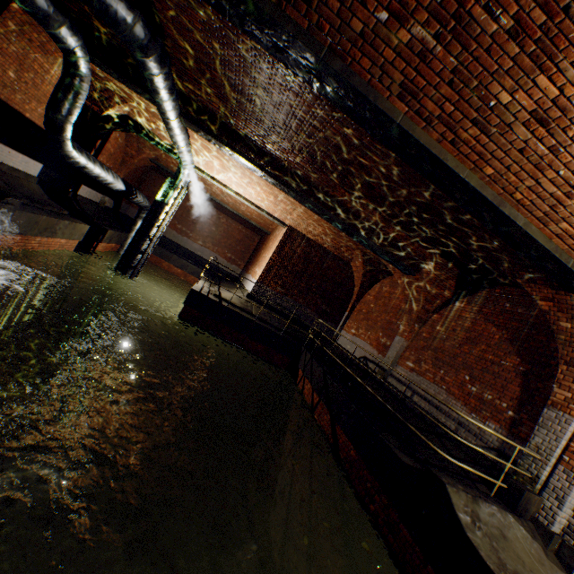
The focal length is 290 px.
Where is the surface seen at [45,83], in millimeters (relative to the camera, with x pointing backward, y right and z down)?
(-9047, -7619, -6403)

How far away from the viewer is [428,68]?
125 inches

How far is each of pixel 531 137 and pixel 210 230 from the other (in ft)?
69.4

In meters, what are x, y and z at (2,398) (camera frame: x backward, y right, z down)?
(-8.16, -8.10, 3.18)

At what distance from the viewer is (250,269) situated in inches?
711

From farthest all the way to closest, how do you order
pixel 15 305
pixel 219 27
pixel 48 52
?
1. pixel 15 305
2. pixel 48 52
3. pixel 219 27

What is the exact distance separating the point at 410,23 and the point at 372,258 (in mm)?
10026

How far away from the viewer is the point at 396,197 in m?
6.59

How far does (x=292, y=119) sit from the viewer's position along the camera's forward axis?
5906mm

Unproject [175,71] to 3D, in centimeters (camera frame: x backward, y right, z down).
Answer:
(-648, -252, -487)

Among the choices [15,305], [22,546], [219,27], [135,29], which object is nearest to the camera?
[219,27]

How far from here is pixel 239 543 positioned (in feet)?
24.7

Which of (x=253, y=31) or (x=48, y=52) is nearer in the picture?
(x=253, y=31)

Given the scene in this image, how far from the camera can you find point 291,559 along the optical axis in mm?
6582

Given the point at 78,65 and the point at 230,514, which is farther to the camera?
the point at 230,514

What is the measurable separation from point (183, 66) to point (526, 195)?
6968mm

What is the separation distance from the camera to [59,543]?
6.07 meters

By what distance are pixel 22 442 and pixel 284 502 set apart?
7.10 m

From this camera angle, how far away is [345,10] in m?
3.05

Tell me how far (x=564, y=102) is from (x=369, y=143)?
102 inches

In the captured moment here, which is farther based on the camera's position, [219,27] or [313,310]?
[313,310]

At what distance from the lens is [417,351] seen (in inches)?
374

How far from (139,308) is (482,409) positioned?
64.1 feet
